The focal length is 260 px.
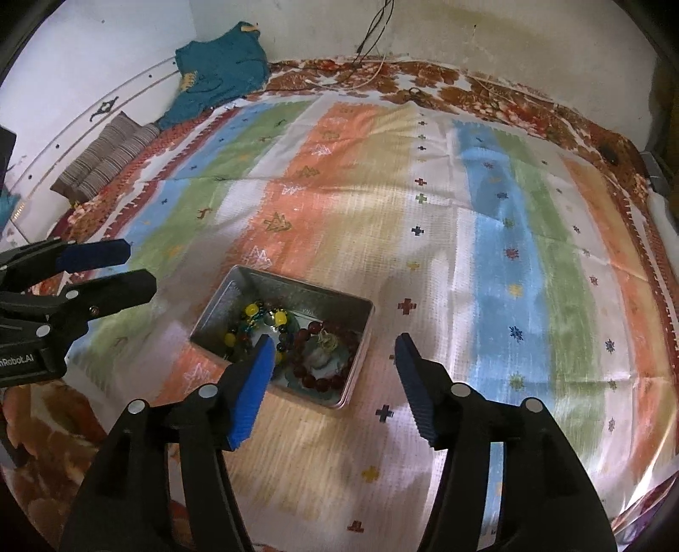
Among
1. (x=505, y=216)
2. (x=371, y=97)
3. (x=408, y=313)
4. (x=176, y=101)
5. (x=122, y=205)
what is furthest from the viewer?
(x=176, y=101)

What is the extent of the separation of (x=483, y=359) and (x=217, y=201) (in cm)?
43.6

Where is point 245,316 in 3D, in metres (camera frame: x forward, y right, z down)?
(0.265, -0.100, 0.041)

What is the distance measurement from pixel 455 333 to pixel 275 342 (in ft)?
0.617

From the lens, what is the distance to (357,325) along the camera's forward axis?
0.796 ft

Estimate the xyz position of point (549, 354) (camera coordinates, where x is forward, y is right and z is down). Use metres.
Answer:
(0.226, 0.251, 0.091)

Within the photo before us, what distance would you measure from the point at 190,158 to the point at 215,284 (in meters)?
0.408

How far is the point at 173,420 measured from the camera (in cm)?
6.0

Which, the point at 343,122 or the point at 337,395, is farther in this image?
the point at 343,122

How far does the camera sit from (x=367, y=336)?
20.0cm

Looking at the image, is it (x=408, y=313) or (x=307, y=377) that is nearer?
(x=307, y=377)

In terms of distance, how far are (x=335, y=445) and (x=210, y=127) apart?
2.581 ft

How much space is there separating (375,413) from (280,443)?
90mm

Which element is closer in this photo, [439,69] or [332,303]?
[332,303]

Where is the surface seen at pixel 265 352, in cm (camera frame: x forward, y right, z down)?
(10.6, -3.2, 3.2)

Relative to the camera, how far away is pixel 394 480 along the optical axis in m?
0.168

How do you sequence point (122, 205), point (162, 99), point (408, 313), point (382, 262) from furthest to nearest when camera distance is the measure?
point (162, 99) > point (122, 205) > point (382, 262) > point (408, 313)

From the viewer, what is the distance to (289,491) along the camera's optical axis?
0.165 meters

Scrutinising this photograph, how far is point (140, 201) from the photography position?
0.426 meters

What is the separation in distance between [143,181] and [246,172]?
1.058 ft

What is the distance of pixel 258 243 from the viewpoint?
334 millimetres

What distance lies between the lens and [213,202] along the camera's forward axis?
1.260 feet

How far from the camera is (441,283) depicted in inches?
11.25
